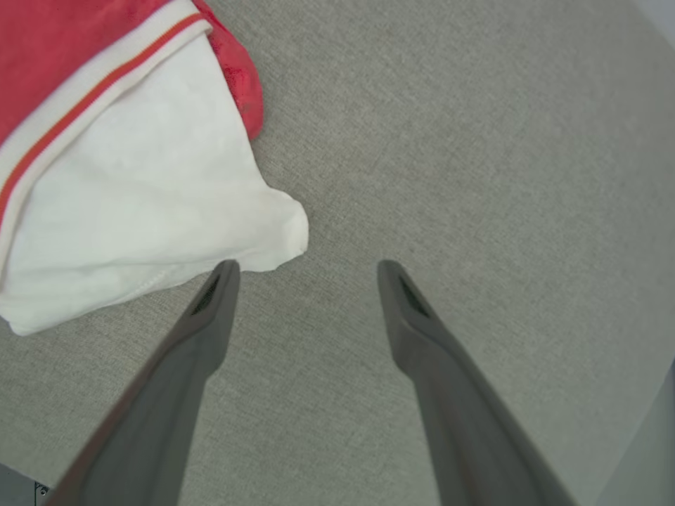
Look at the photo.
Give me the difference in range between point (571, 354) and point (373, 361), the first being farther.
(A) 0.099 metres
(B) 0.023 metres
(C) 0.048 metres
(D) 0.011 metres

C

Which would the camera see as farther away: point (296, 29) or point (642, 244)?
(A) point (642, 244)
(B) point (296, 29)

A

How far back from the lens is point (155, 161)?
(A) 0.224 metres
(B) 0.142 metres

B

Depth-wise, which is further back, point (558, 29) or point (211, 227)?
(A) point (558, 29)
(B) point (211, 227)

A

